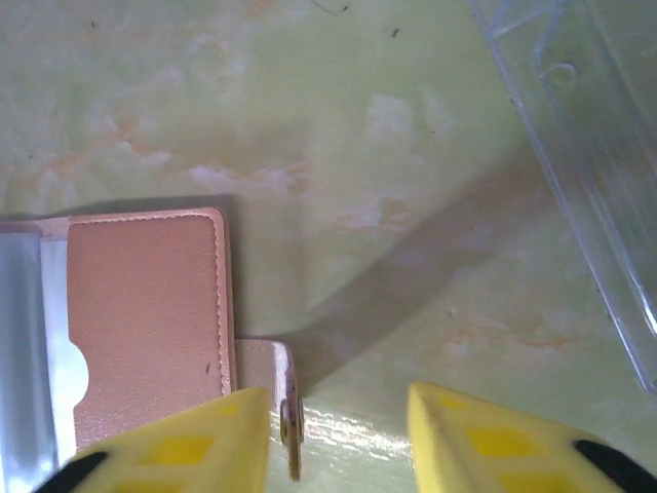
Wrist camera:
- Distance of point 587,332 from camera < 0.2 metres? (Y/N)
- Y.
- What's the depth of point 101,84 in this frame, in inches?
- 5.5 inches.
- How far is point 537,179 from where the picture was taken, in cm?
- 10.3 centimetres.
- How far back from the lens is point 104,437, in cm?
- 13.6 centimetres.
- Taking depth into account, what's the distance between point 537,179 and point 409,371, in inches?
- 2.4 inches.
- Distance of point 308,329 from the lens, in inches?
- 4.7 inches.
